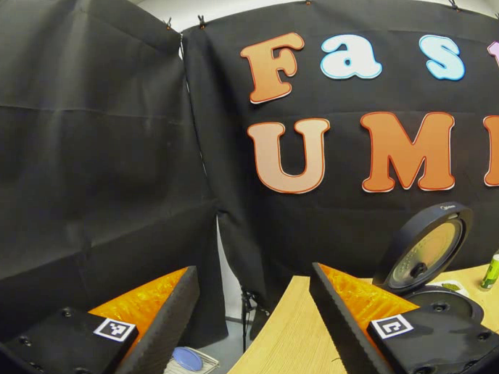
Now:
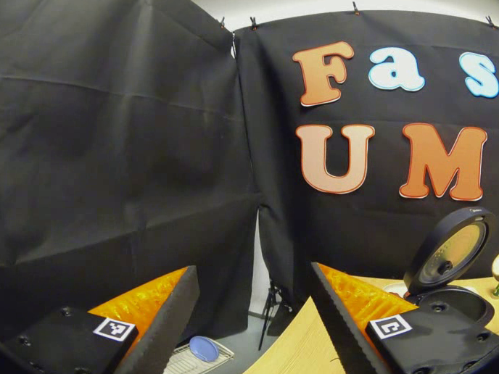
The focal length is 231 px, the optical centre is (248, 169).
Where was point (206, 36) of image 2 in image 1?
[149, 39]
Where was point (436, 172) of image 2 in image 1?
[401, 163]
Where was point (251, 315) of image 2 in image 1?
[229, 321]
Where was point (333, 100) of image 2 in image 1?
[284, 94]
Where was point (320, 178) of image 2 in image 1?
[277, 178]
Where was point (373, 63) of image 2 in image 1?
[325, 52]
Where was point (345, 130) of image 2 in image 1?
[298, 125]
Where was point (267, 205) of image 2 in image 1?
[226, 210]
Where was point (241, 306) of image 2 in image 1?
[216, 314]
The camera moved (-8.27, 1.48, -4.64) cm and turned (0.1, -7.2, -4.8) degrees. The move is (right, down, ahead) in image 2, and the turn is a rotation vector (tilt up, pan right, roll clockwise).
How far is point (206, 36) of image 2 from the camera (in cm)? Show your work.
In image 1: (149, 39)
Lens distortion: too large to triangulate
Depth ~ 84.7 cm
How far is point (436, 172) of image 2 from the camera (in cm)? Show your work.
In image 1: (401, 163)
Lens distortion: too large to triangulate
Depth ~ 65.8 cm
